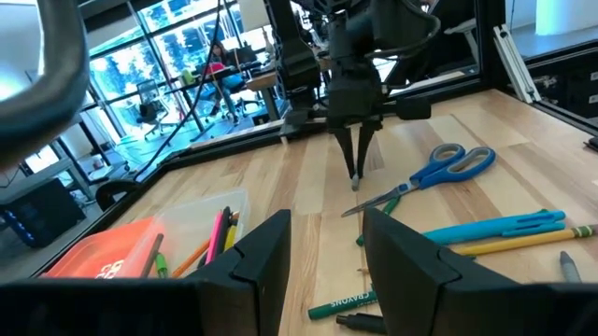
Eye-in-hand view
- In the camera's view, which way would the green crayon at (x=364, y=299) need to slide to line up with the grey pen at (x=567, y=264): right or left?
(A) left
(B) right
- (B) right
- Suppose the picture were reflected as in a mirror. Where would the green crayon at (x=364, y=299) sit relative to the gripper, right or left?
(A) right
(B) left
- (B) left
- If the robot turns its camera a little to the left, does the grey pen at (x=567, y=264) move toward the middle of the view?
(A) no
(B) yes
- (A) no
